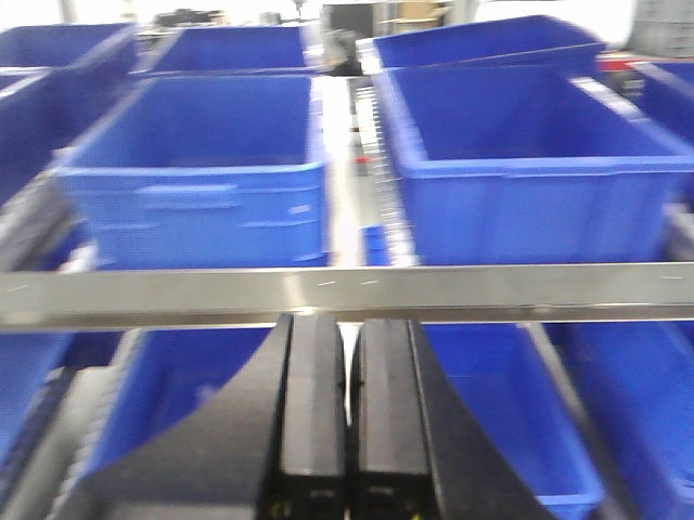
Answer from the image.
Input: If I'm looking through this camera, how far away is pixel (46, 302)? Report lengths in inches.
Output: around 27.3 inches
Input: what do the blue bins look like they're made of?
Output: they look like they're made of plastic.
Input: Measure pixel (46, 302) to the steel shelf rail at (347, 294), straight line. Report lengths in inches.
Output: around 15.2 inches
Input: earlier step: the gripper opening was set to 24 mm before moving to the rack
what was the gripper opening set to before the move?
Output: it was set to 24 mm.
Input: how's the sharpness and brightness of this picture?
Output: a bit blurry, with a bright, washed-out background
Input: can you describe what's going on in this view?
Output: a dark gripper points toward a metal frame holding a bunch of blue bins, some above the front bar and some below it. the bins in view look mostly empty. the background is bright and blurry, with a few hard-to-make-out items at the top.
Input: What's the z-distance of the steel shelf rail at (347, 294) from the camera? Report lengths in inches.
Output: around 27.2 inches
